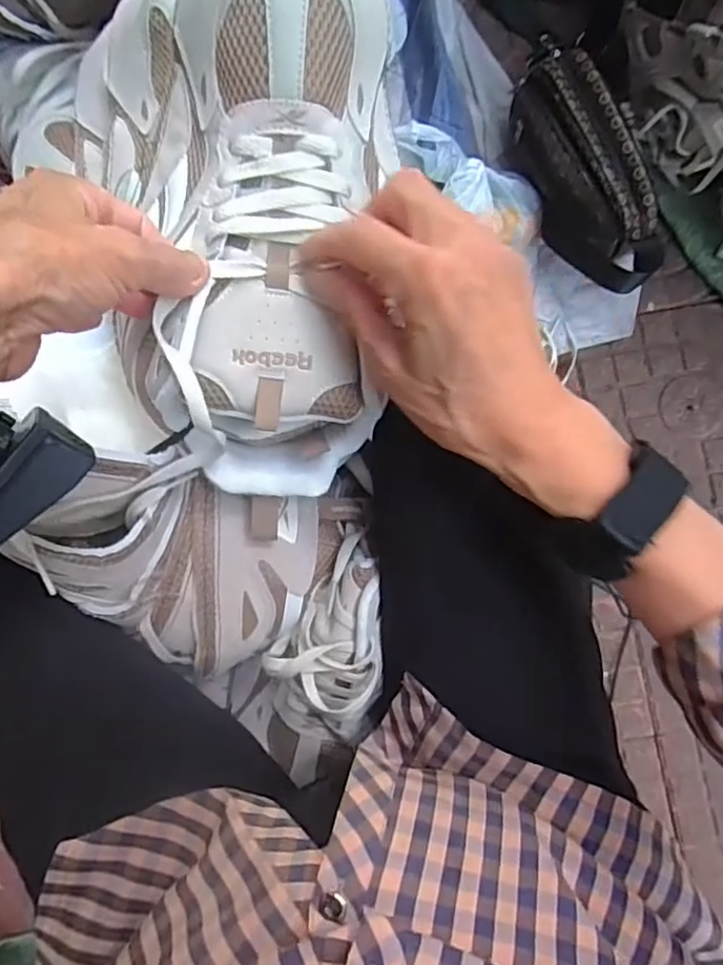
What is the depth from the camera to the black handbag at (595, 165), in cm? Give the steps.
Opposite edges: (539, 40), (636, 289)
Real size across the view: about 29.8 cm
Size in the image = sqrt((636 - 539)^2 + (289 - 40)^2) = 267 px
Focal length: about 620 px
Distance from the camera = focal length * real size / size in the image = 620 * 29.8 / 267 = 69.2 cm
